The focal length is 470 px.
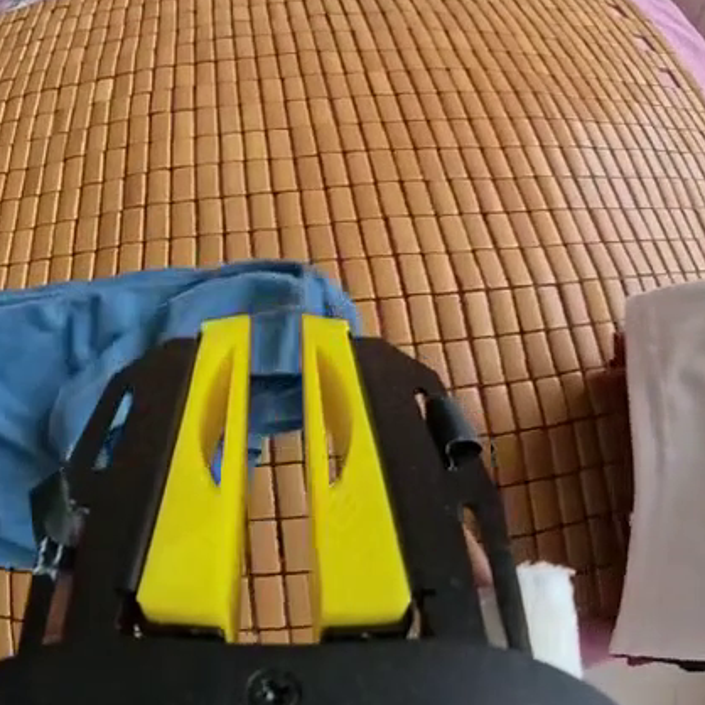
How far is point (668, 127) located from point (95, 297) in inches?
28.61

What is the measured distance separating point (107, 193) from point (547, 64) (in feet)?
1.86

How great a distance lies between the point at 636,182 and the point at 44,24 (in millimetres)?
829

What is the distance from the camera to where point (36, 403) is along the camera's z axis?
13.25 inches

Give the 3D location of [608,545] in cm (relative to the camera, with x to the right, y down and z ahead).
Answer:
(22.1, 16.4, 36.1)

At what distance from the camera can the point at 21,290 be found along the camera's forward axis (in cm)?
36.2

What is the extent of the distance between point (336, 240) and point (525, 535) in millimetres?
297

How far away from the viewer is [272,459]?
352 mm

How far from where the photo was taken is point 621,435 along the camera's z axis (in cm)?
38.9

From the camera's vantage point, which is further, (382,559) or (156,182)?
(156,182)

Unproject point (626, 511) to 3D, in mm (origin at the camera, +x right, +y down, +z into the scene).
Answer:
(242, 139, 371)

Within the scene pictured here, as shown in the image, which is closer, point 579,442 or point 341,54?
point 579,442

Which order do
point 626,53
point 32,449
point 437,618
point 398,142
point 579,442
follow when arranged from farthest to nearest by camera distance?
point 626,53 → point 398,142 → point 579,442 → point 32,449 → point 437,618

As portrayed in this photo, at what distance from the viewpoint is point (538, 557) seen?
34.5 centimetres

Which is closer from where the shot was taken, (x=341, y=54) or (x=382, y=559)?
(x=382, y=559)

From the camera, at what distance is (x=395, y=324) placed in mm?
396

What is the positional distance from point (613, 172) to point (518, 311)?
240 mm

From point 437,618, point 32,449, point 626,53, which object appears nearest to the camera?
point 437,618

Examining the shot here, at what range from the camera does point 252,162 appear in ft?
1.43

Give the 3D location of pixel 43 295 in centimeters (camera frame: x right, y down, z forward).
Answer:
(-27.7, -4.9, 36.3)

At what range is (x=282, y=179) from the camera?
432 mm

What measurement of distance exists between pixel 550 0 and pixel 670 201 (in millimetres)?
387

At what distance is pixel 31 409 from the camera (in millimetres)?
334
